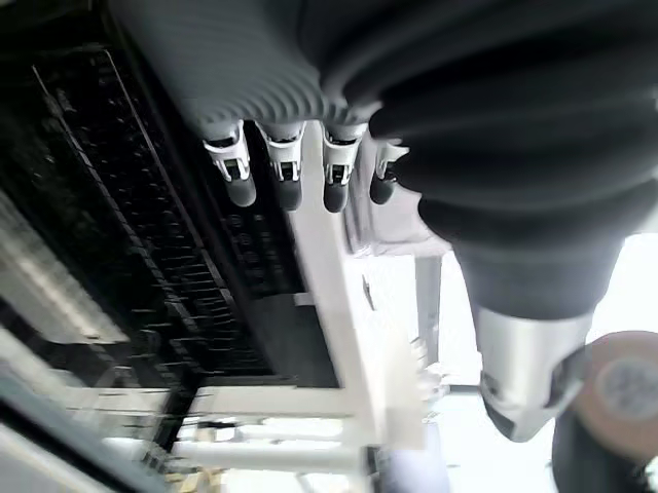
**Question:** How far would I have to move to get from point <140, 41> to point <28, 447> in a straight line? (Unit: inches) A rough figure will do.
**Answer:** About 10 inches, straight-line.

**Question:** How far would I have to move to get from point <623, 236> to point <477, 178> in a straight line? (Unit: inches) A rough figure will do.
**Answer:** About 1 inch, straight-line.

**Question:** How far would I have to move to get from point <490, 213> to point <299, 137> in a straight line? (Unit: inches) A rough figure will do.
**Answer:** About 4 inches, straight-line.

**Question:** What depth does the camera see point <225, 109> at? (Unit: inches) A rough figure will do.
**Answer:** Maybe 3 inches.

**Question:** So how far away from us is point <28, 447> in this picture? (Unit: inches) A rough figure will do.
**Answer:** The depth is 7 inches.

